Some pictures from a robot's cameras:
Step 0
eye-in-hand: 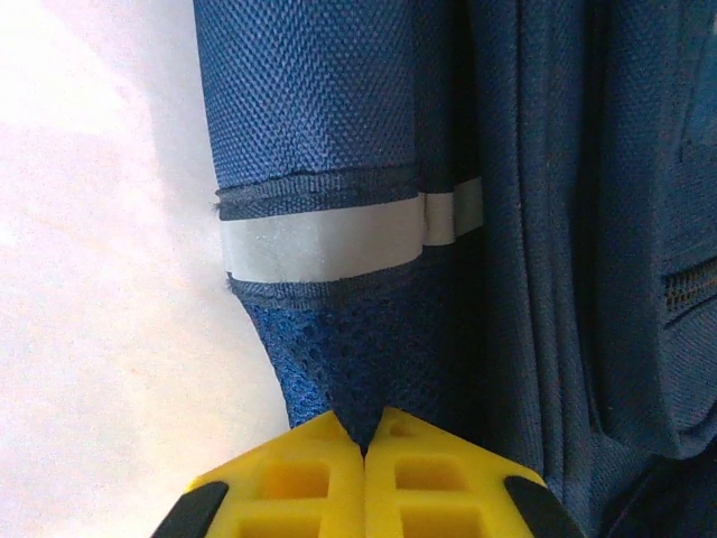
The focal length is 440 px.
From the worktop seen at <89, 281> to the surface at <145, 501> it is 4.7 centimeters.
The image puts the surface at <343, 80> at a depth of 6.1 centimeters.
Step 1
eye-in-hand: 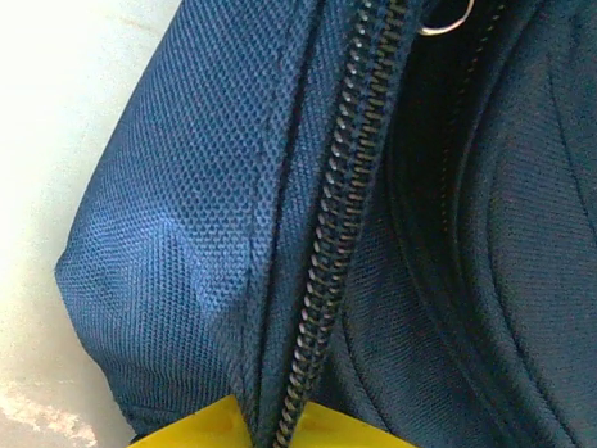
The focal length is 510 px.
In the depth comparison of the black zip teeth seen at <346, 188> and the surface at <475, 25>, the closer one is the black zip teeth seen at <346, 188>.
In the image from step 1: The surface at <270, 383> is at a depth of 7.0 centimeters.
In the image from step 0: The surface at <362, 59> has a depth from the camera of 6.1 centimeters.
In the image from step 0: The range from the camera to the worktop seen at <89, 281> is 7.9 centimeters.
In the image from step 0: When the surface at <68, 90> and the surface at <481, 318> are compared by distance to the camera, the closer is the surface at <68, 90>.
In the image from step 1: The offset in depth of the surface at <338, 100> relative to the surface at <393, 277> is -6.1 centimeters.
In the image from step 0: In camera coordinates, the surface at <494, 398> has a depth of 9.9 centimeters.
